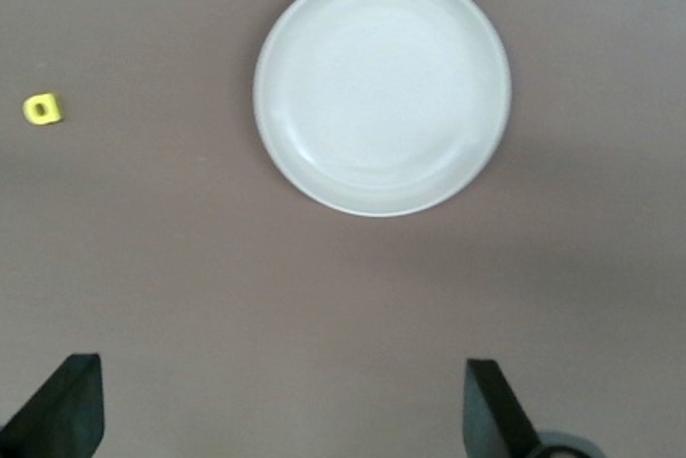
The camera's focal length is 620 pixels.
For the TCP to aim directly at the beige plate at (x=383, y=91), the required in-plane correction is 0.058 m to the right and 0.065 m up.
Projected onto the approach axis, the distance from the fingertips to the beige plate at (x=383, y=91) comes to 0.349 m.
